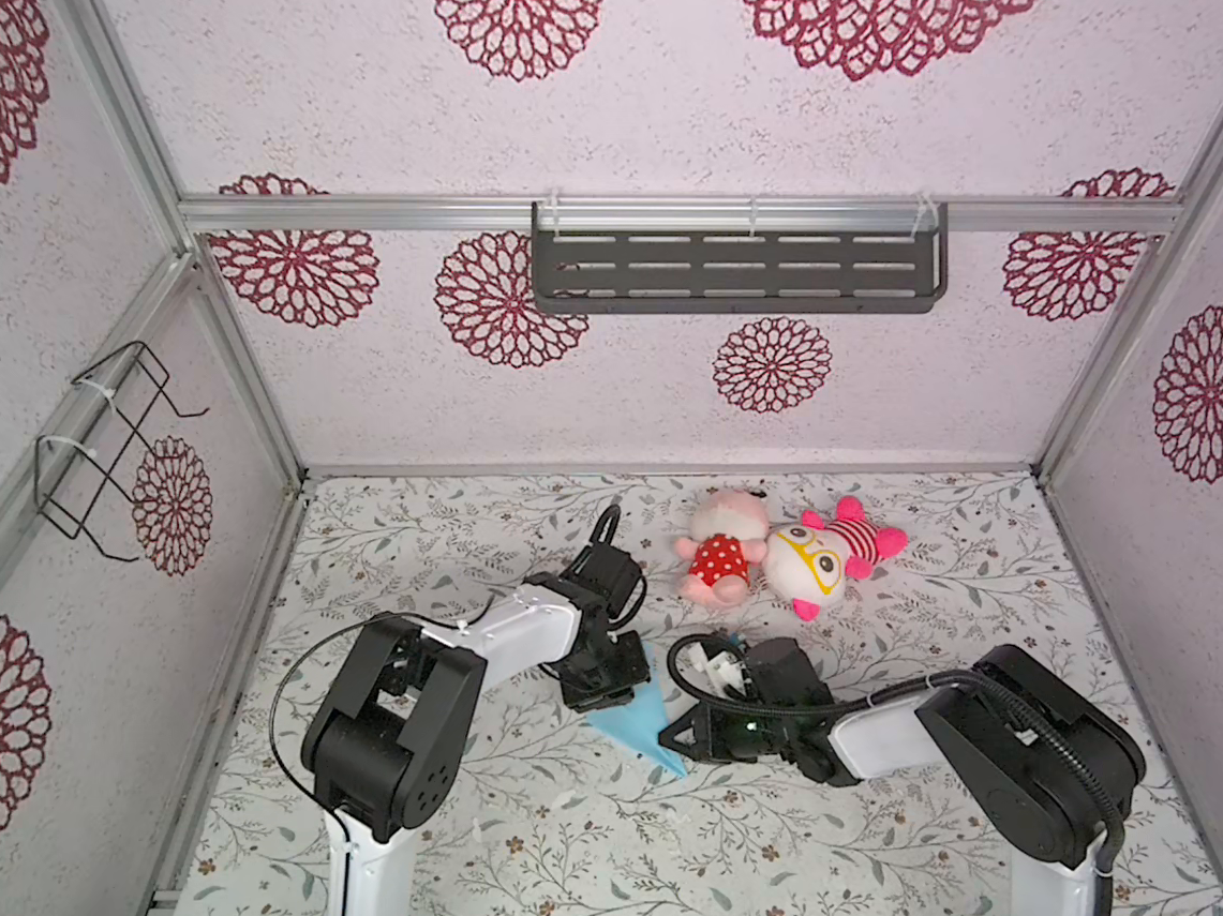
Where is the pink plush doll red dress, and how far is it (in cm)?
(729, 528), 108.2 cm
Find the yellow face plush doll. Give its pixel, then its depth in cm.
(808, 560), 102.5 cm
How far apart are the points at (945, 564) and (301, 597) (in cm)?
89.7
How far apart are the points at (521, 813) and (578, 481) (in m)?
0.523
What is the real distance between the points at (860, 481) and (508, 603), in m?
0.733
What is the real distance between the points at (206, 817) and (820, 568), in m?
0.786
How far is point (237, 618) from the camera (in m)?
1.127
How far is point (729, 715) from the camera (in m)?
0.875
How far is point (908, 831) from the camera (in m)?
0.887
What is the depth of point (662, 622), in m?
1.066
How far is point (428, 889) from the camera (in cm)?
84.4
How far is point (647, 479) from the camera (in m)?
1.236
